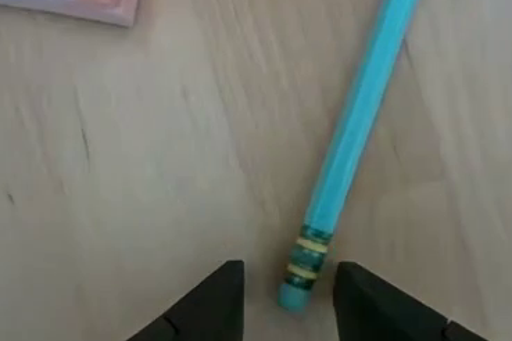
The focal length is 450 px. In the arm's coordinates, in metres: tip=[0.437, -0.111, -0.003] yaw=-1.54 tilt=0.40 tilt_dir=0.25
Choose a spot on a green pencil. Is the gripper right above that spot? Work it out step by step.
Green pencil: pixel (358, 139)
Spot straight below the gripper: (289, 284)
Gap right in the picture ≈ 0.016 m
Gap up in the picture ≈ 0.034 m
Picture right, in the arm's axes = (cos(yaw), sin(yaw)) = (cos(-1.54), sin(-1.54)) = (0.031, -1.000)
Picture up, in the arm's axes = (-sin(yaw), cos(yaw)) = (1.000, 0.031)
Move = gap right × picture right + gap up × picture up = 0.016 × (0.031, -1.000) + 0.034 × (1.000, 0.031) = (0.034, -0.015) m
Goal = tip + move = (0.437, -0.111) + (0.034, -0.015) = (0.471, -0.126) m
Length of the move = √(0.034² + (-0.015)²) = 0.037 m
Lined up (within 0.02 m)? 0.037 ≥ 0.02, so no
